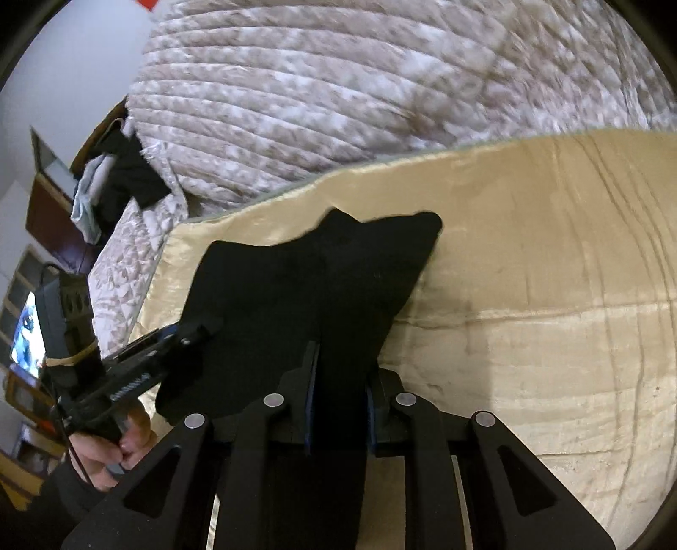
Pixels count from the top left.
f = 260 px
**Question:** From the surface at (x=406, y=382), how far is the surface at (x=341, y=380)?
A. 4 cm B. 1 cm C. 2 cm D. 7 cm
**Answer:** A.

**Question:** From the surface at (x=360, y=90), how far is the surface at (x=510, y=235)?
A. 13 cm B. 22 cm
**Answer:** B.

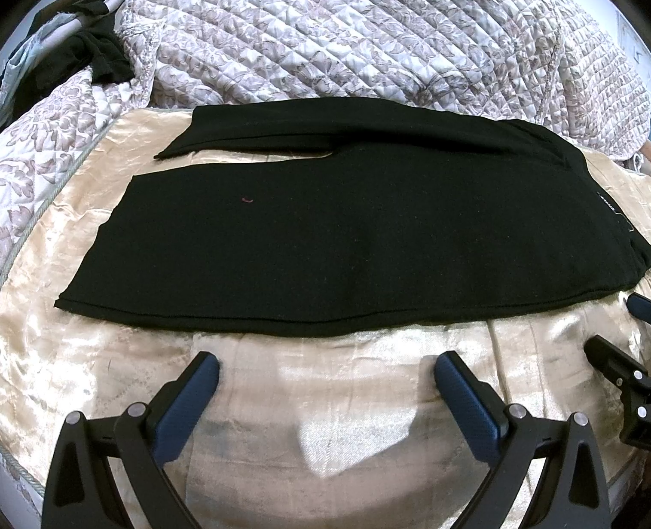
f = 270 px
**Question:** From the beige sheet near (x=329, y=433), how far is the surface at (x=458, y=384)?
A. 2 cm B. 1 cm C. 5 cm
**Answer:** C.

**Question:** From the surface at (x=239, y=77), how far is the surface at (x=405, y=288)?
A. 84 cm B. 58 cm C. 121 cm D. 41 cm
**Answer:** D.

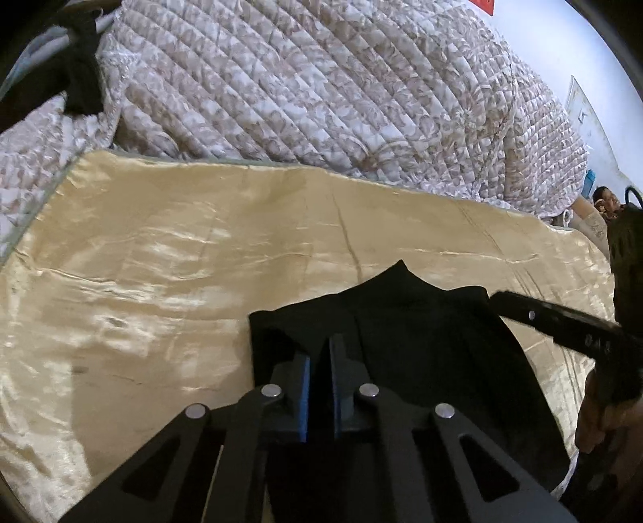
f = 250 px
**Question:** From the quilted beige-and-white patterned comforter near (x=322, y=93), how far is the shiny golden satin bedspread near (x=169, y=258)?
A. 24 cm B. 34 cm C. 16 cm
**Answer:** B.

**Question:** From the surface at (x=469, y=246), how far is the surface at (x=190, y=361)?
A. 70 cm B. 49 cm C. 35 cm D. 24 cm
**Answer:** C.

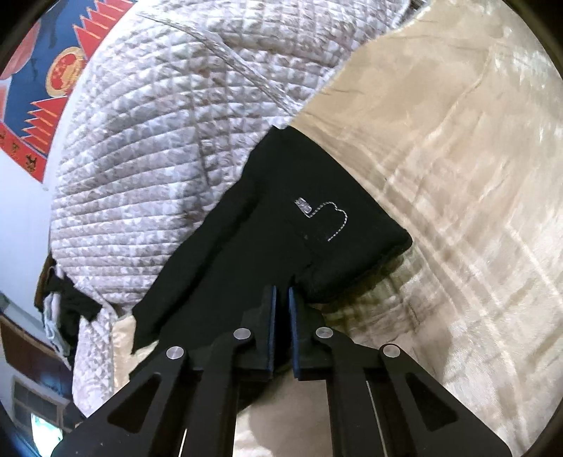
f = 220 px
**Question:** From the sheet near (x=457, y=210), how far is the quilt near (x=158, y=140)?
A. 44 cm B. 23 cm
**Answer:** A.

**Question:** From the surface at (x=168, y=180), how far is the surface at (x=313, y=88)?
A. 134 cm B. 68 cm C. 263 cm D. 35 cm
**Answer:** D.

